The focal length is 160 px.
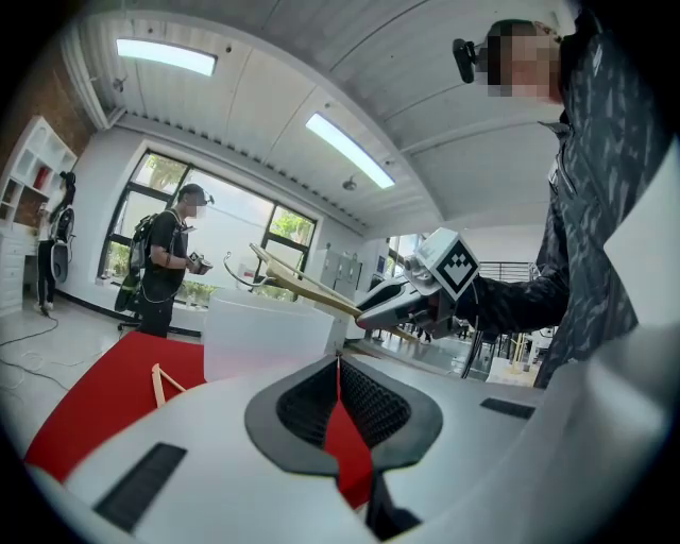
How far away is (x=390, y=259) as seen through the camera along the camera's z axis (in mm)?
4857

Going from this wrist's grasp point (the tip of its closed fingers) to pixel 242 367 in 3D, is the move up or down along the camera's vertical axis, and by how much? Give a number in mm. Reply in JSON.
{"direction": "down", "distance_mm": 188}

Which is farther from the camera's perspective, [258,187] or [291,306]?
[258,187]

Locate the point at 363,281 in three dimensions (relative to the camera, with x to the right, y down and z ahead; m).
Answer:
(0.555, 0.193, 3.678)

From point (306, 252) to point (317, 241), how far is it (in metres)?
0.349

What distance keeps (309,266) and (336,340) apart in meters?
1.549

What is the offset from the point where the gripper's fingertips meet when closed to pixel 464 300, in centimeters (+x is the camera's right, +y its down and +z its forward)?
(18.8, -1.0, 10.4)

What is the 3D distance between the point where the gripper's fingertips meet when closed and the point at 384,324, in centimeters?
13.0

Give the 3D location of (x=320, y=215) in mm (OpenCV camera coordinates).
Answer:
(-405, -1199, 3220)

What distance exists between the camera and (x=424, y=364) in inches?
93.27

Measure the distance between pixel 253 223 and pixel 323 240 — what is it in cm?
142.1

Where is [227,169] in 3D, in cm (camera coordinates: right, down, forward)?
(-181.6, -168.0, 203.5)

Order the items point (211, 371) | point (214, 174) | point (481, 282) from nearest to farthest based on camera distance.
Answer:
point (481, 282) < point (211, 371) < point (214, 174)

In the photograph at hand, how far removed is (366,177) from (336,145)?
3.283ft

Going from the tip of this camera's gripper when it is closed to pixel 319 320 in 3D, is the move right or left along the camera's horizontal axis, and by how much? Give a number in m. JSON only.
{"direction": "left", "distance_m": 0.069}

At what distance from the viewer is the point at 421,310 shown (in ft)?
0.705

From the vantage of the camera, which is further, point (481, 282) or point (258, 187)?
point (258, 187)

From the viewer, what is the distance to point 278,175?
2492 mm

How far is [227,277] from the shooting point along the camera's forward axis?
2.542 meters

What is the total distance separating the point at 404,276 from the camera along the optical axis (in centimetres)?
26.6

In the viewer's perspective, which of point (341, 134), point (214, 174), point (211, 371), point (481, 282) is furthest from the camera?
point (214, 174)

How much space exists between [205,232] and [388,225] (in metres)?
3.574

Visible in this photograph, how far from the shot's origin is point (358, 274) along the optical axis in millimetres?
3305

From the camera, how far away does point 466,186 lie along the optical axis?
179.5cm

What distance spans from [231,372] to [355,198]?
10.197 ft

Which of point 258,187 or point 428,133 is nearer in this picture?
point 428,133

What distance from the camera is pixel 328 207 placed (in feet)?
10.492
